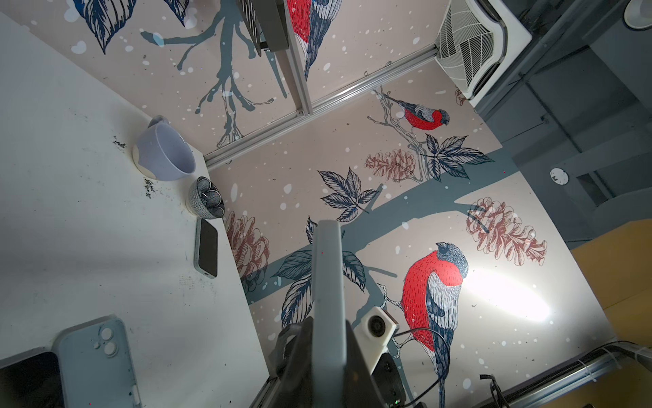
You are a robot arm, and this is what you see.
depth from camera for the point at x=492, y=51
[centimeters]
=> ~190.0 cm
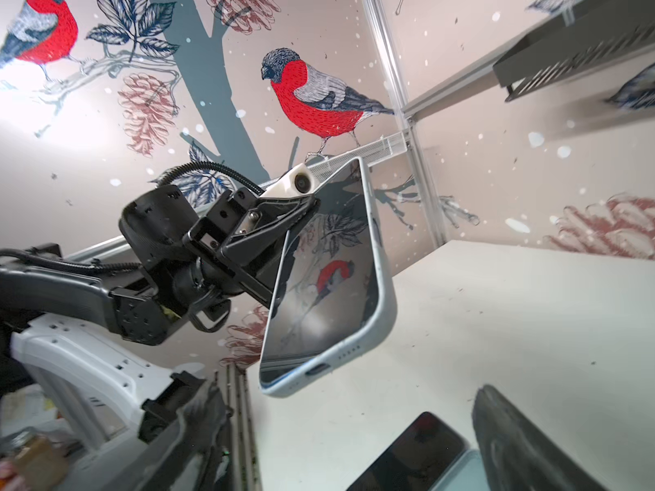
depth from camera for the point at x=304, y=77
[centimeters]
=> ~75.6 cm
